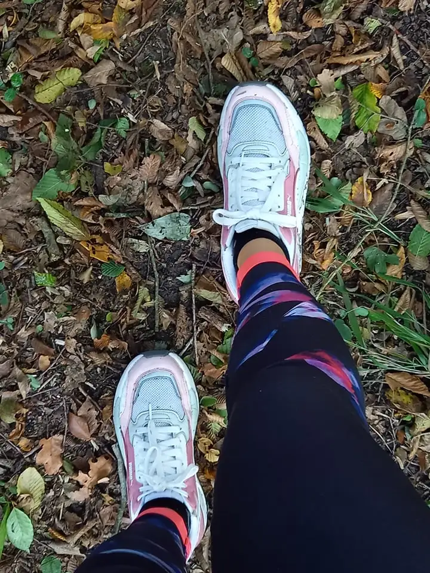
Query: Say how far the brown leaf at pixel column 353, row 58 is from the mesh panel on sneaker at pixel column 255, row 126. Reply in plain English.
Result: A straight line from the brown leaf at pixel column 353, row 58 to the mesh panel on sneaker at pixel column 255, row 126 would be 14.1 cm long.
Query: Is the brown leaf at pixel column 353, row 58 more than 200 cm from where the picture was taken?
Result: No
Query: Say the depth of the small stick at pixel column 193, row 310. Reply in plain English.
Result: The small stick at pixel column 193, row 310 has a depth from the camera of 94.1 cm.
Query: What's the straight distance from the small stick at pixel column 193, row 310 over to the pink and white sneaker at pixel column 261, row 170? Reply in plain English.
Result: Between the small stick at pixel column 193, row 310 and the pink and white sneaker at pixel column 261, row 170, the distance is 19.3 cm.
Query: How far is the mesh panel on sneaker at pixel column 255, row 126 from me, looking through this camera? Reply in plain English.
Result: From where the picture was taken, the mesh panel on sneaker at pixel column 255, row 126 is about 93.0 cm away.
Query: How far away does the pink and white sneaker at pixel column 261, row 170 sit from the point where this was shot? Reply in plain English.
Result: From the look of it, the pink and white sneaker at pixel column 261, row 170 is 93.5 cm from the camera.
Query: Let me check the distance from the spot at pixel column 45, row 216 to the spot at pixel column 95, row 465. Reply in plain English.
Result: The direct distance between the spot at pixel column 45, row 216 and the spot at pixel column 95, row 465 works out to 31.4 cm.
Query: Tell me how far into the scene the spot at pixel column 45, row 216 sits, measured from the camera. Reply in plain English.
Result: The range from the camera to the spot at pixel column 45, row 216 is 92.6 cm.
